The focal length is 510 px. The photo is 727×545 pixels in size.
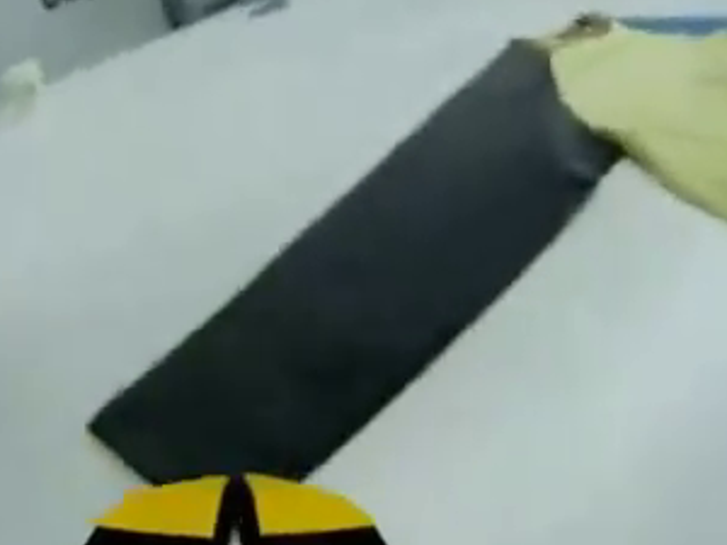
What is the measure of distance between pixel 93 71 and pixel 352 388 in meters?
0.873

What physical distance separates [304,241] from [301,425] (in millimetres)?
117

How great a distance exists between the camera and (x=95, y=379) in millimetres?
216

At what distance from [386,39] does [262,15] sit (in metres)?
0.385

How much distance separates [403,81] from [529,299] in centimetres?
28.4

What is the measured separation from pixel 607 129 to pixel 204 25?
0.832m

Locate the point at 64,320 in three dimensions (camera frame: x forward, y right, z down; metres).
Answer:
(0.253, -0.165, 0.029)

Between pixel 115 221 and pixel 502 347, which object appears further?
pixel 115 221

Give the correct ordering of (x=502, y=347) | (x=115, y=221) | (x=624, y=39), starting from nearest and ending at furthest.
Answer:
1. (x=502, y=347)
2. (x=115, y=221)
3. (x=624, y=39)

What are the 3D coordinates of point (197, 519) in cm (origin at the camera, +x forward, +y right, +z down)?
(8.7, -2.9, 4.8)

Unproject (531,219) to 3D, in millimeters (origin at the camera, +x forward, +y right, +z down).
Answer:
(258, 89, -26)

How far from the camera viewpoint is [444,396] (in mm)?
189

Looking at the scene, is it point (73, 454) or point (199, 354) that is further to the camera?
point (199, 354)

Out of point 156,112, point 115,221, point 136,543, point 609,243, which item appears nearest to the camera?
point 136,543

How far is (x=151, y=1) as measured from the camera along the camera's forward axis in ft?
7.169

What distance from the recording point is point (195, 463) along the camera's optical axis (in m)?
0.175

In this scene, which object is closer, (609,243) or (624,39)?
(609,243)

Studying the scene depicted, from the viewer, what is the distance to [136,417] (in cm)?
19.5

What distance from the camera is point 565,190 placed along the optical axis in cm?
27.2

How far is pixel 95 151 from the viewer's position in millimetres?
455

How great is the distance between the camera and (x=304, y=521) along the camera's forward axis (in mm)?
90

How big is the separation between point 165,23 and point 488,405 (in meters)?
2.679

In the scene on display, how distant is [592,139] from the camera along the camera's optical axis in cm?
30.6
